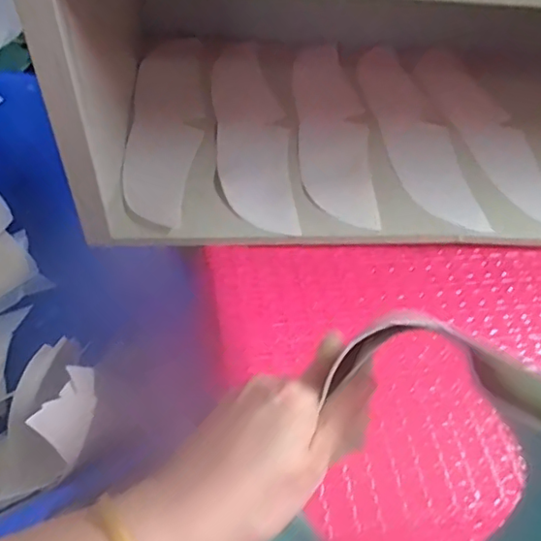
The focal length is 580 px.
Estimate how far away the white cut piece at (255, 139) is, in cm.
53.9
